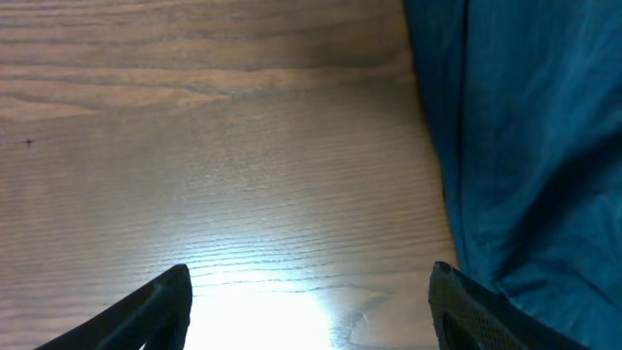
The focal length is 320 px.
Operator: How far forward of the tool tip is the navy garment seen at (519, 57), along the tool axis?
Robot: About 200 millimeters.
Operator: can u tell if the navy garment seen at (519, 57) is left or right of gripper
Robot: Right.
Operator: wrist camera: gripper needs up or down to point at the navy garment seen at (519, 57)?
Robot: Up.
